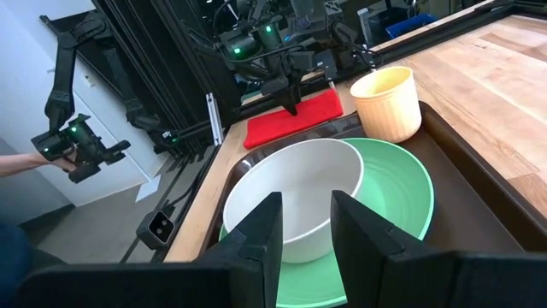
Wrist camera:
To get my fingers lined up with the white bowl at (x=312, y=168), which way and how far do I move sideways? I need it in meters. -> 0.036m to the right
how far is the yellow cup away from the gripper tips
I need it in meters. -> 0.300m
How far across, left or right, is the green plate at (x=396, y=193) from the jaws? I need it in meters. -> 0.124m to the right
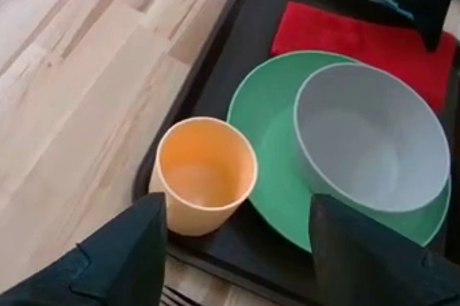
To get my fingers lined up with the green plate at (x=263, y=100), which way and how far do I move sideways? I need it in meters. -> 0.055m to the right
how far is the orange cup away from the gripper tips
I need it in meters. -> 0.331m
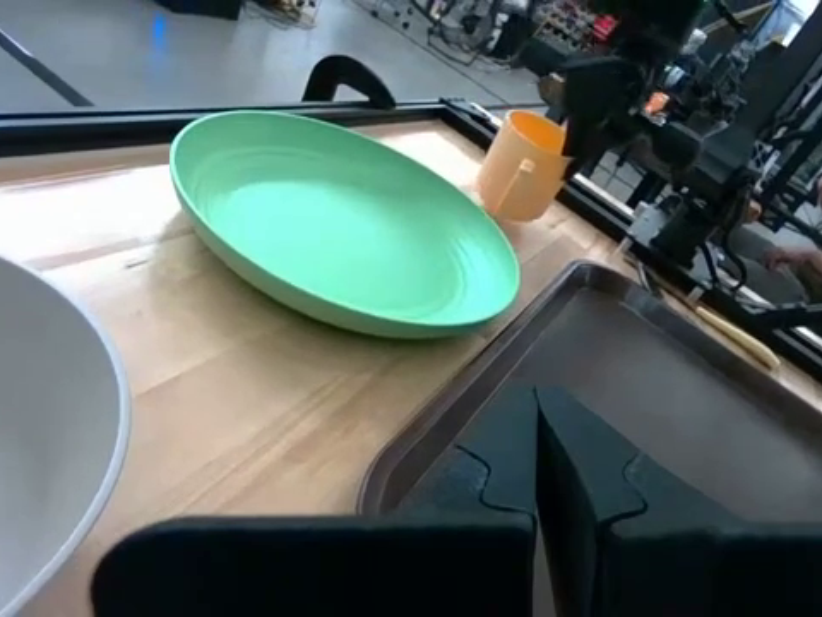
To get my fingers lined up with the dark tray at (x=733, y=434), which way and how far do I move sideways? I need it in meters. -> 0.205m to the right
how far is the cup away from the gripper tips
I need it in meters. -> 0.443m
